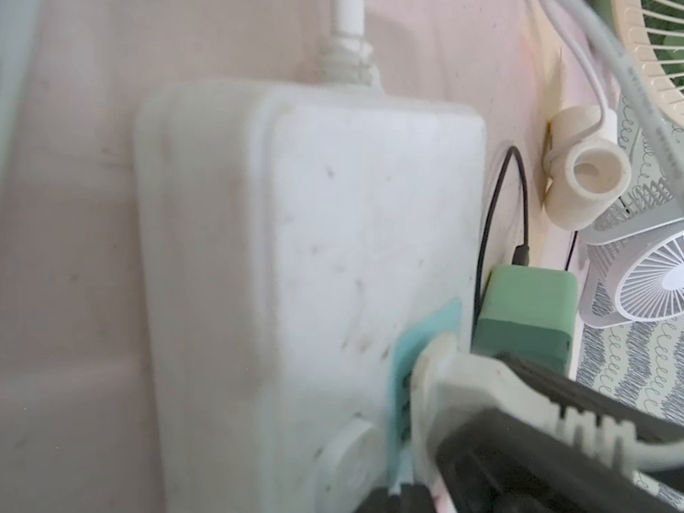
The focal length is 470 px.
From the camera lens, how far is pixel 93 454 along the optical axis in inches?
2.94

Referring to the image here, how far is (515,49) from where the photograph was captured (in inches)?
7.47

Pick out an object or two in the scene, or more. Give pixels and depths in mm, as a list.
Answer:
- round button (349, 477): 81 mm
- green adapter (527, 313): 200 mm

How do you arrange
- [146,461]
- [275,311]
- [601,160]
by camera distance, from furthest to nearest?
[601,160]
[146,461]
[275,311]

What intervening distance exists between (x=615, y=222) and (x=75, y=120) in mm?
425

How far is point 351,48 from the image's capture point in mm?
84

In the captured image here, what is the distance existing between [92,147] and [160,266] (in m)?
0.016

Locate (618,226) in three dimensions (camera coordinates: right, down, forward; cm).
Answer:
(24.1, -2.5, 38.2)

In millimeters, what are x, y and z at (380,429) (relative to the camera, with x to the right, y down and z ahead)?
(8, 31, 90)

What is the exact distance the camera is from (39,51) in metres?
0.058

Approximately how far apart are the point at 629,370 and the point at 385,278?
2.105ft

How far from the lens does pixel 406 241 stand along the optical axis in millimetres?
84

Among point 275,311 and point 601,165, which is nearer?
point 275,311

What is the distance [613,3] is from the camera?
0.921 feet

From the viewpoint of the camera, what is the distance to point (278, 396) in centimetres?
6.4

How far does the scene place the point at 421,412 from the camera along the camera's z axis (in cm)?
10.2

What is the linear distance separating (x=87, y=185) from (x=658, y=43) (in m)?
0.344

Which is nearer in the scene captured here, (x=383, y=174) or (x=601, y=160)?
(x=383, y=174)
